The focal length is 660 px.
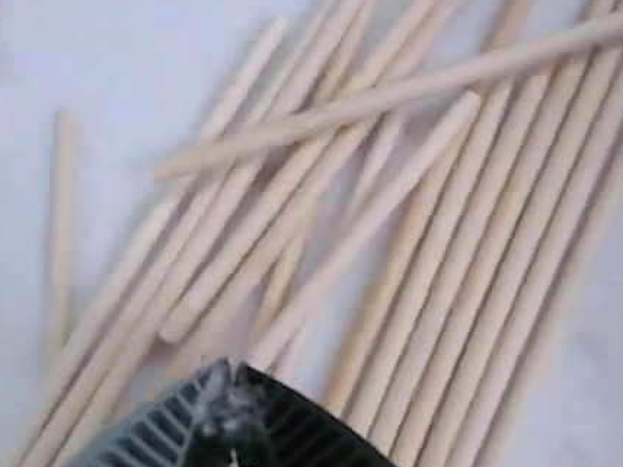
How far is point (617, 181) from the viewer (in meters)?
0.16

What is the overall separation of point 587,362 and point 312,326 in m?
0.07

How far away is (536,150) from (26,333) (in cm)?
12.8

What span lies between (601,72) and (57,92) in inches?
4.93

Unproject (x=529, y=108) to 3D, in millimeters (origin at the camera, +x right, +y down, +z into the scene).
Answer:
(50, -29, 158)

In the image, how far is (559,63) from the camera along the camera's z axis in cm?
16.0

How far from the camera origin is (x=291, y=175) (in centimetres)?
15.2

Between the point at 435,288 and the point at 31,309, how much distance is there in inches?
3.81

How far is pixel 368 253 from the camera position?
159 millimetres

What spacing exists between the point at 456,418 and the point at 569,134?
0.07 meters

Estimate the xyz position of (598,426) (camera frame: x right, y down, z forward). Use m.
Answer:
(0.068, 0.046, 0.161)

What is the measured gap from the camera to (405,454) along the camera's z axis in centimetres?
15.7

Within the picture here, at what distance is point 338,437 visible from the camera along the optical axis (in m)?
0.11

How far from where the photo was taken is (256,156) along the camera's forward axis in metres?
0.15

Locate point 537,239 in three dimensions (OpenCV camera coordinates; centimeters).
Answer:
(5.2, 0.1, 15.8)

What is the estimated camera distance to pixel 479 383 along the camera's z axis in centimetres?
15.9

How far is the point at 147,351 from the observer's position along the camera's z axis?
0.508ft

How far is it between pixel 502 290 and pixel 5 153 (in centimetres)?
12.1
